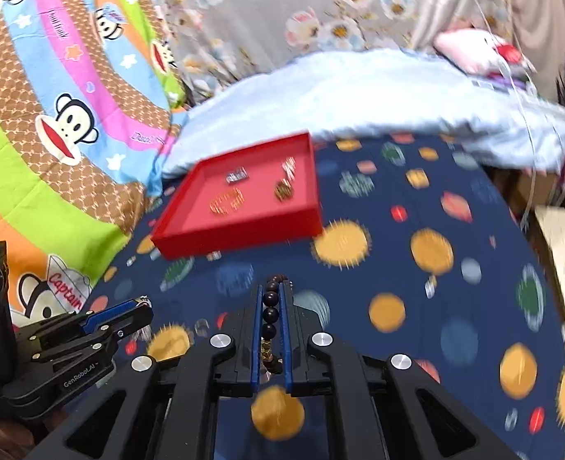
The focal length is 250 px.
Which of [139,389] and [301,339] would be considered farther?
[301,339]

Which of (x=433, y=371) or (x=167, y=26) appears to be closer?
(x=433, y=371)

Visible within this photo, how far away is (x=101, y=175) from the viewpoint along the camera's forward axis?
1.643 feet

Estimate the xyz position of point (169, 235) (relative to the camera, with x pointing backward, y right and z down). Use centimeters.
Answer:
(-32.4, -15.4, 0.8)

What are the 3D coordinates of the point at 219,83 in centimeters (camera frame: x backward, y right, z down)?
(-115.6, -32.2, -77.1)

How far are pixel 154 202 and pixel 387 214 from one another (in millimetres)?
506

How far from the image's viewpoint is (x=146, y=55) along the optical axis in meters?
0.751

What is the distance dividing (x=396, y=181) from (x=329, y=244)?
0.155 meters

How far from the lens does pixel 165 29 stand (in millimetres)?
809

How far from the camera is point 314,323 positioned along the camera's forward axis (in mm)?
87

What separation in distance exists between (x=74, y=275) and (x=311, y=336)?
0.478 meters

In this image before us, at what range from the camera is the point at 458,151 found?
369mm

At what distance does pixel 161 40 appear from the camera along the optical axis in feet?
2.669

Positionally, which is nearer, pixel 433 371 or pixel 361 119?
pixel 433 371

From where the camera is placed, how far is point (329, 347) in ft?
0.236

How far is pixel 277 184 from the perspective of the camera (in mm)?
403

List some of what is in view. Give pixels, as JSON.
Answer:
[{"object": "dark beaded bracelet", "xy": [271, 313]}]

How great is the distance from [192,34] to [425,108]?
1.112 m
